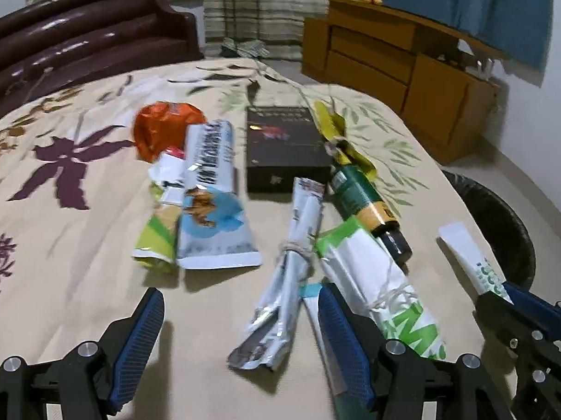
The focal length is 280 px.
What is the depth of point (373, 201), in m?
0.145
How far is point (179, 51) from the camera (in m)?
1.721
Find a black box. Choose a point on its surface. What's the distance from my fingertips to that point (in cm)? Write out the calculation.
Where the fingertips would meet: at (240, 295), depth ≈ 13.1 cm
Black box: at (286, 147), depth ≈ 18.0 cm
Forward = object depth - fingertip depth = 18.0 - 13.1 = 4.9 cm
Right of the fingertips ≈ 3.0 cm
Down from the fingertips ≈ -8.3 cm
Distance = √(forward² + right² + down²) = √(4.9² + 3.0² + (-8.3)²) = 10.1 cm
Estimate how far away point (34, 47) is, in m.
1.390
